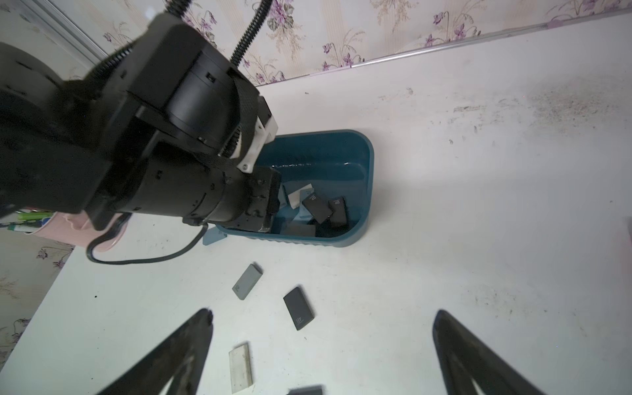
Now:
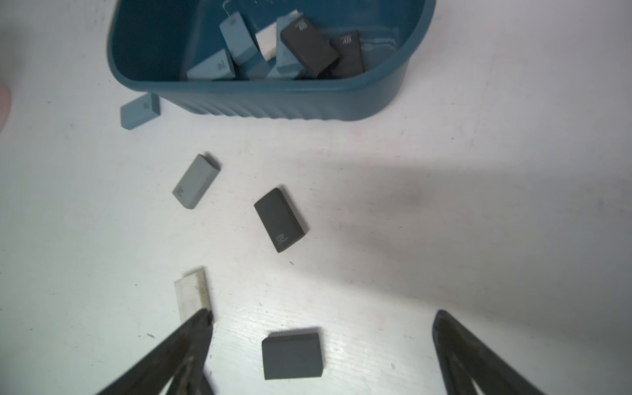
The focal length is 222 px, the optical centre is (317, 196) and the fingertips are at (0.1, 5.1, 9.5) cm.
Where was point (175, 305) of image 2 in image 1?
[226, 371]
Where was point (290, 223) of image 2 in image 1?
[305, 310]
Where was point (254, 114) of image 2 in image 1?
[285, 241]
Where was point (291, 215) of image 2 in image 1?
[305, 305]
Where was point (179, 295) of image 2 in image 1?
[232, 361]
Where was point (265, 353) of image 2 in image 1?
out of view
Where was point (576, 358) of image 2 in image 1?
out of view
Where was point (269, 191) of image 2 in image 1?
[292, 289]
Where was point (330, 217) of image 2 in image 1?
[329, 306]
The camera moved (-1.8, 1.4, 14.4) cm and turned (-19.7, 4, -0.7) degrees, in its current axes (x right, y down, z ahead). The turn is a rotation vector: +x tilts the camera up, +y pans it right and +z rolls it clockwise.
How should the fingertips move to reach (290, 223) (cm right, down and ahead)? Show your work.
Same point in image 1: (305, 310)
Lens distortion: small
With the camera's turn undone = (305, 310) rotated by (19.7, -4, 0.7) degrees = (290, 225)
Parallax in y = 225 − 223 = 2 px, too small to triangulate
Depth ≈ 17.9 cm
Right of the camera = (x − centre x) × depth ÷ focal length = (290 − 317) × 17.9 ÷ 222 = -2.2 cm
Down from the camera = (y − centre y) × depth ÷ focal length = (223 − 196) × 17.9 ÷ 222 = 2.2 cm
From the fingertips = (right, down, depth) − fingertips = (-2.2, 2.2, 17.9) − (0.1, 5.1, 9.5) = (-2.3, -2.9, 8.4) cm
Between the fingers? no
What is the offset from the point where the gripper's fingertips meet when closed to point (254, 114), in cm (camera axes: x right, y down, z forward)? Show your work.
Same point in image 1: (285, 241)
Lens distortion: small, but non-square pixels can throw off triangulation
Depth ≈ 20.0 cm
Right of the camera ≈ -5.7 cm
Down from the camera ≈ -6.9 cm
From the fingertips = (right, down, depth) − fingertips = (-5.7, -6.9, 20.0) − (0.1, 5.1, 9.5) = (-5.8, -12.0, 10.5) cm
Between the fingers? no
